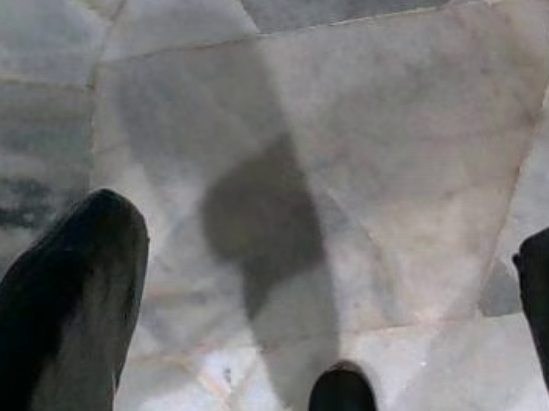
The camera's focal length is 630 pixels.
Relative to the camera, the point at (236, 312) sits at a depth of 65 cm.
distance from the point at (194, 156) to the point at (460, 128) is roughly 28 cm
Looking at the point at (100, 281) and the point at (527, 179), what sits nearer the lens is the point at (100, 281).
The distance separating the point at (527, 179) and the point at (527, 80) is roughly 10 cm.
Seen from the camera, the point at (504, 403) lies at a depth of 64 cm.
